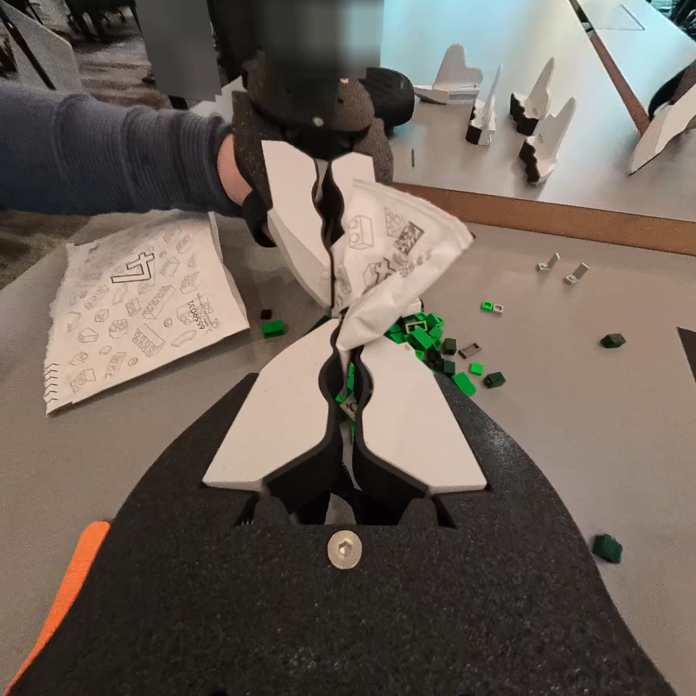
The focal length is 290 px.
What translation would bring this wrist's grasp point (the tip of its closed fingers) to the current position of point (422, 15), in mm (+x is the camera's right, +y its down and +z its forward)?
(181, -794, 563)

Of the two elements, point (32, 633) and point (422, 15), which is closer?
point (32, 633)

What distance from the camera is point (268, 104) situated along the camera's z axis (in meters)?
0.15

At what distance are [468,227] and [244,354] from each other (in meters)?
0.26

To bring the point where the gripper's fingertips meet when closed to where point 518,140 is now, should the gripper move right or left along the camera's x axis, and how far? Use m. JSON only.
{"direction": "right", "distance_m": 0.201}

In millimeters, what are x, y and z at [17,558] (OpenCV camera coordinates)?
(-179, 114, 158)

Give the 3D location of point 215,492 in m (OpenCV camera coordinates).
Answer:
(-0.028, 0.031, 0.062)

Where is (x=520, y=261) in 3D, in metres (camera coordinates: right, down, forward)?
(0.162, -0.082, 0.275)

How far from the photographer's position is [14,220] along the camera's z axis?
1.49m

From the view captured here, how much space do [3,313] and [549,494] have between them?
1.294ft

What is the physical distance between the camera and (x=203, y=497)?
60 mm

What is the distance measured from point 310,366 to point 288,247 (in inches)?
2.95

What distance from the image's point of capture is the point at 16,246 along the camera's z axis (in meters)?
1.37

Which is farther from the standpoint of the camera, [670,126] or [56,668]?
[670,126]

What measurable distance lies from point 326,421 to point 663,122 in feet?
1.40

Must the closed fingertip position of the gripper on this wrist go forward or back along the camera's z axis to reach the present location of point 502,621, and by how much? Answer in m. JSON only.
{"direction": "back", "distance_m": 0.101}

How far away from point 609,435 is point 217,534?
0.23 m

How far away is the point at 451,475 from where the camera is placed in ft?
0.21

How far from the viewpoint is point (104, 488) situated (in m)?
0.18

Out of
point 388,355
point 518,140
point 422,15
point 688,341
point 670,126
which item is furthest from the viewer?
point 422,15

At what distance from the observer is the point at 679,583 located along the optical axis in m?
0.15

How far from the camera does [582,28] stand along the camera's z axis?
0.61 metres

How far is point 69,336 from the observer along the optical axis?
0.23 meters

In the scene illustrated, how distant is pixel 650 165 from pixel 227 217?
45.4 centimetres

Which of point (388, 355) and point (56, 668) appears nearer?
point (56, 668)

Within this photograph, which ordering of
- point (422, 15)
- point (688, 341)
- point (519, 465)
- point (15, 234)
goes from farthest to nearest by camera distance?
point (15, 234), point (422, 15), point (688, 341), point (519, 465)

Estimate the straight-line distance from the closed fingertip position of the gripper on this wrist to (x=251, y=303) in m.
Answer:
0.14
